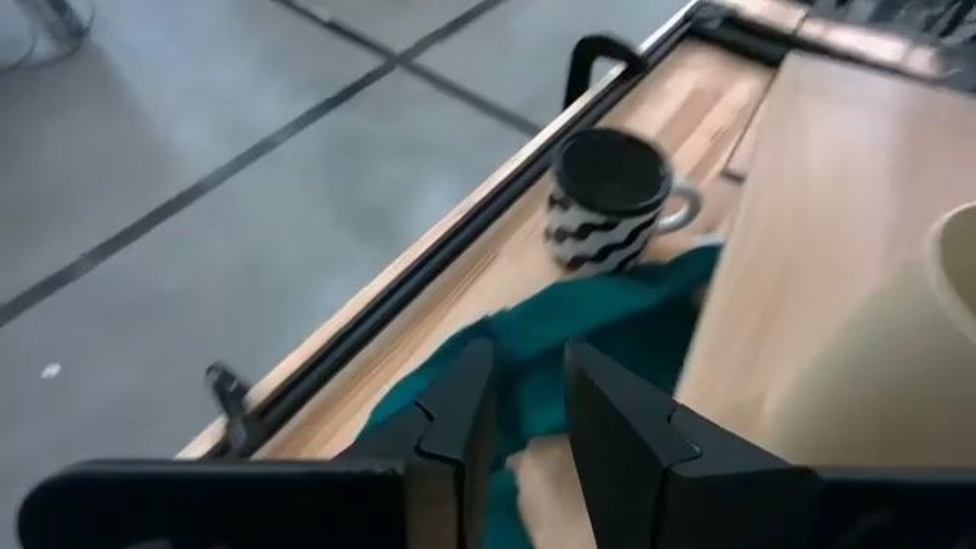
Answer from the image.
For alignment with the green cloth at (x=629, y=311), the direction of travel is right.
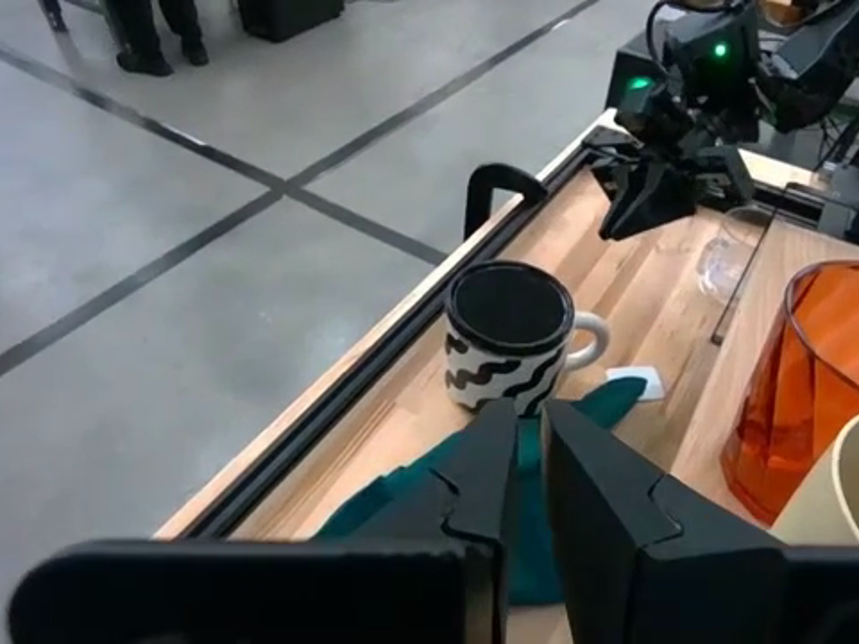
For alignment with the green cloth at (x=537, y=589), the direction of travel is right.
